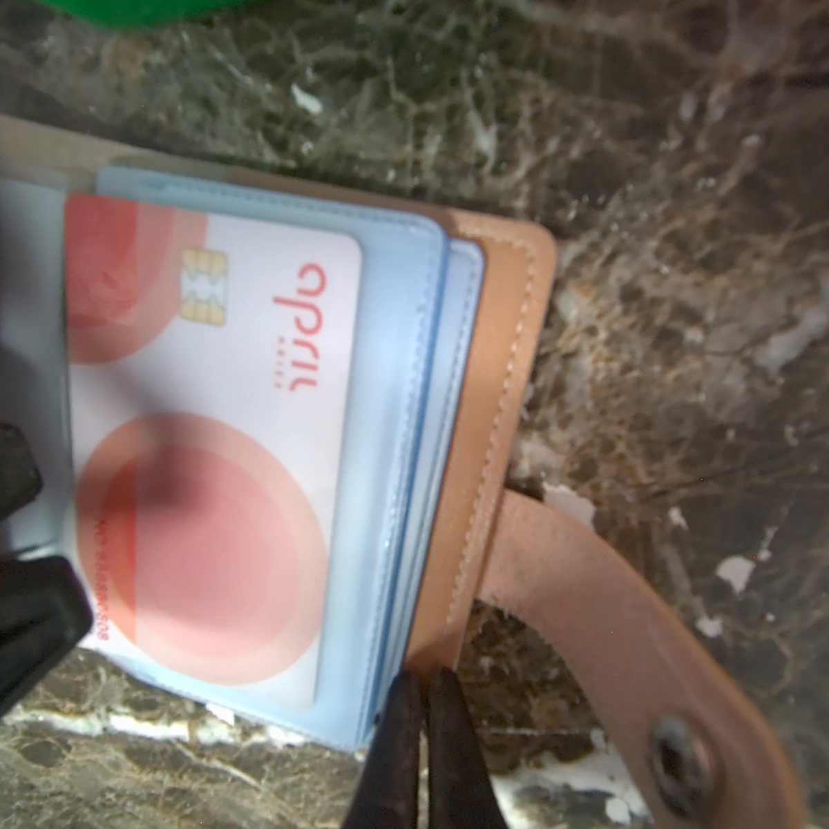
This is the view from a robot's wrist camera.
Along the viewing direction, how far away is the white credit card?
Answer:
7.4 cm
